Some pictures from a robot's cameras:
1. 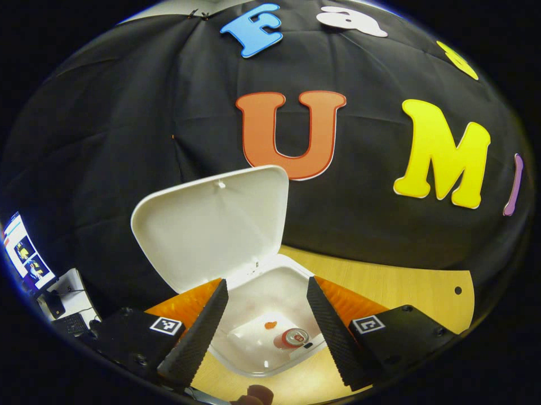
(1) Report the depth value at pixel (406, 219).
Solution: Measured from the camera, pixel (406, 219) is 16.3 in away.
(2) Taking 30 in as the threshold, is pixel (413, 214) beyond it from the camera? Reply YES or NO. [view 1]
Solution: NO
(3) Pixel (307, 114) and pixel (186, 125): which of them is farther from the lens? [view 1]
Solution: As for pixel (307, 114) and pixel (186, 125), the farther away is pixel (186, 125).
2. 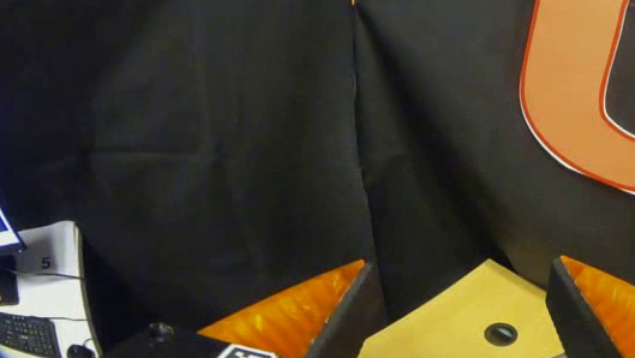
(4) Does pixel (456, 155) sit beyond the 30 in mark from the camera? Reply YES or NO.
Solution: NO
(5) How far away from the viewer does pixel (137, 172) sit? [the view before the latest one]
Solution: The estimated depth of pixel (137, 172) from the camera is 20.0 in.
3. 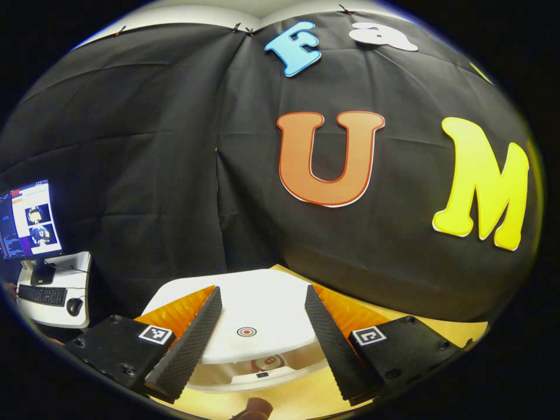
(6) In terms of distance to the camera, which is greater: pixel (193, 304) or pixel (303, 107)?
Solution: Out of pixel (193, 304) and pixel (303, 107), the one further from the camera is pixel (303, 107).
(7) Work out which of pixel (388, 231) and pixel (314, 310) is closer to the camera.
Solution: Out of pixel (388, 231) and pixel (314, 310), closest to the camera is pixel (314, 310).
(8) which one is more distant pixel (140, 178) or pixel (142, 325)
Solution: Of pixel (140, 178) and pixel (142, 325), the one with the larger depth is pixel (140, 178).
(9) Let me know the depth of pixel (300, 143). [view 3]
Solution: From the lens, pixel (300, 143) is about 19.1 in away.
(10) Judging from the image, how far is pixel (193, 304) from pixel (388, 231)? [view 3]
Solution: Taking depth into account, pixel (193, 304) and pixel (388, 231) are 16.7 in apart.
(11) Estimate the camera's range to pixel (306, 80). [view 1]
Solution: In camera coordinates, pixel (306, 80) has a depth of 14.4 in.
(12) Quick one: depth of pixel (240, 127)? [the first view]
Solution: The distance from the camera to pixel (240, 127) is 19.1 in.
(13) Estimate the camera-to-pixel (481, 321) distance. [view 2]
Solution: Looking through the camera, pixel (481, 321) is about 20.1 in away.
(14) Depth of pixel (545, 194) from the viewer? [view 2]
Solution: The estimated depth of pixel (545, 194) from the camera is 15.9 in.
